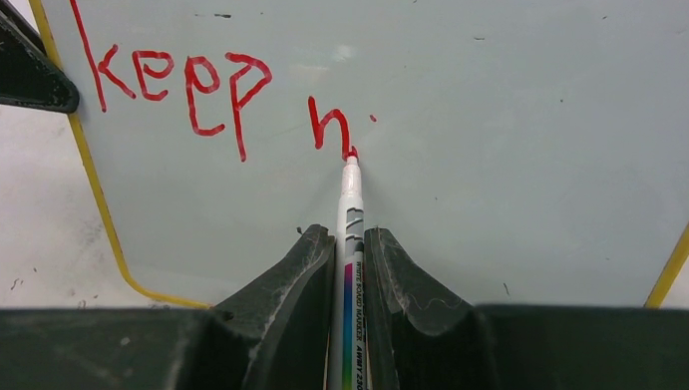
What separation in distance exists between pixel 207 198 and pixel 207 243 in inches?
1.30

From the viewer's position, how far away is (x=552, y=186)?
17.7 centimetres

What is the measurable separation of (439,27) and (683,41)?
0.265 feet

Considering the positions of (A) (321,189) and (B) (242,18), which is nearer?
(B) (242,18)

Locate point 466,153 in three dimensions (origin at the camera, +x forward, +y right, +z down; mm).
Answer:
(181, 52, -18)

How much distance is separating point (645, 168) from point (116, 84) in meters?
0.23

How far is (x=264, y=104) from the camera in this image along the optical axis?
0.637ft

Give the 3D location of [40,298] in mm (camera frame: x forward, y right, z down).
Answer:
(325, -225, 76)

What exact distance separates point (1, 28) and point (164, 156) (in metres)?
0.09

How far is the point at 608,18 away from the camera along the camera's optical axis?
140mm

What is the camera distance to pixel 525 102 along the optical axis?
6.38 inches

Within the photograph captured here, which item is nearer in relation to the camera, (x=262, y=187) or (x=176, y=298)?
(x=262, y=187)

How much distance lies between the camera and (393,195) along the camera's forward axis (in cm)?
20.4

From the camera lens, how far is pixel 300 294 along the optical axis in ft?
0.27

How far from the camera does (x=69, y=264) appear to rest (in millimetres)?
336

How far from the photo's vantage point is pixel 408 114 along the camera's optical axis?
0.18 m

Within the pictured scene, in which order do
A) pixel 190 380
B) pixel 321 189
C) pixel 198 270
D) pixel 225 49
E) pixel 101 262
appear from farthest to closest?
pixel 101 262, pixel 198 270, pixel 321 189, pixel 225 49, pixel 190 380

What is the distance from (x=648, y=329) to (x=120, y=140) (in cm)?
24.2

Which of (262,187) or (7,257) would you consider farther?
(7,257)

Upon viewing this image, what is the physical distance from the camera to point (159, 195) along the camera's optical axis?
241 mm

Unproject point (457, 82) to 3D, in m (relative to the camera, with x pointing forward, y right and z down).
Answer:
(0.165, 0.044, -0.044)

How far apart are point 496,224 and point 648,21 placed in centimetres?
9.8

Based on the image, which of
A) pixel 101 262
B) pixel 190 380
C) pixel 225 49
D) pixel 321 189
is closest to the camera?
pixel 190 380
